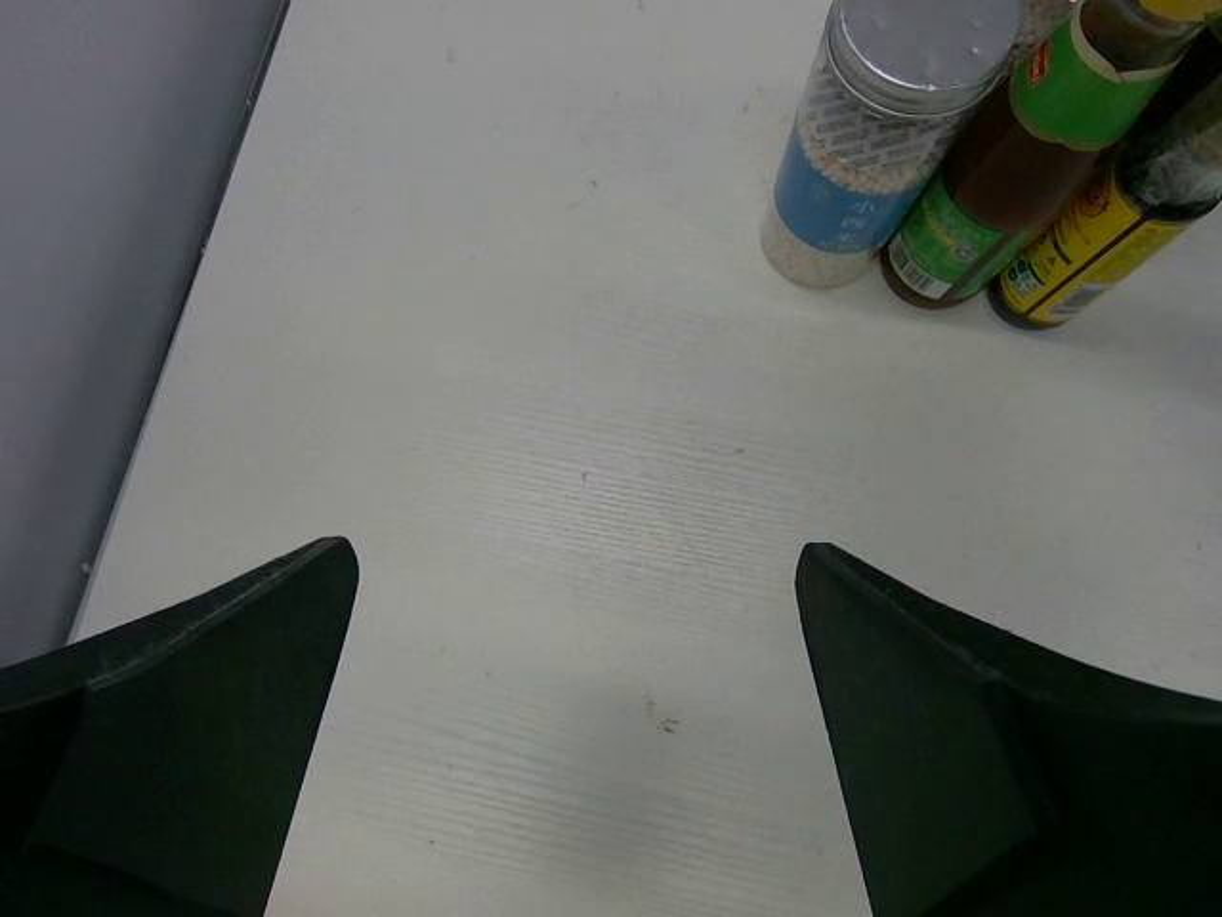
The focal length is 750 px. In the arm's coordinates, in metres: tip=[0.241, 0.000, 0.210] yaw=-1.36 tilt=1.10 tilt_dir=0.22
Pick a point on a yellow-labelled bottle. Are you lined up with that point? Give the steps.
Yellow-labelled bottle: pixel (1159, 182)
Going straight down, the gripper lands at: (603, 603)
Error right in the picture ≈ 0.190 m
Error up in the picture ≈ 0.133 m
Picture right, in the arm's axes = (cos(yaw), sin(yaw)) = (cos(-1.36), sin(-1.36)) = (0.209, -0.978)
Picture up, in the arm's axes = (-sin(yaw), cos(yaw)) = (0.978, 0.209)
Move = error right × picture right + error up × picture up = 0.190 × (0.209, -0.978) + 0.133 × (0.978, 0.209) = (0.170, -0.158) m
Target = tip + move = (0.241, 0.000) + (0.170, -0.158) = (0.411, -0.158) m
Length of the move = √(0.170² + (-0.158)²) = 0.232 m
Lined up (within 0.02 m)? 0.232 ≥ 0.02, so no
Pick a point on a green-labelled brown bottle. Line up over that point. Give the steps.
Green-labelled brown bottle: pixel (1079, 90)
Going straight down, the gripper lands at: (603, 603)
Error right in the picture ≈ 0.149 m
Error up in the picture ≈ 0.146 m
Picture right, in the arm's axes = (cos(yaw), sin(yaw)) = (cos(-1.36), sin(-1.36)) = (0.209, -0.978)
Picture up, in the arm's axes = (-sin(yaw), cos(yaw)) = (0.978, 0.209)
Move = error right × picture right + error up × picture up = 0.149 × (0.209, -0.978) + 0.146 × (0.978, 0.209) = (0.174, -0.115) m
Target = tip + move = (0.241, 0.000) + (0.174, -0.115) = (0.415, -0.115) m
Length of the move = √(0.174² + (-0.115)²) = 0.209 m
Lined up already (within 0.02 m)? 0.209 ≥ 0.02, so no
